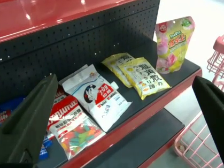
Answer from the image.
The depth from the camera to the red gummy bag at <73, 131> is 49.7 centimeters.
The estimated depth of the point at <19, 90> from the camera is 58.8 centimeters.
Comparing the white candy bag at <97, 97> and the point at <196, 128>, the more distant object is the point at <196, 128>.
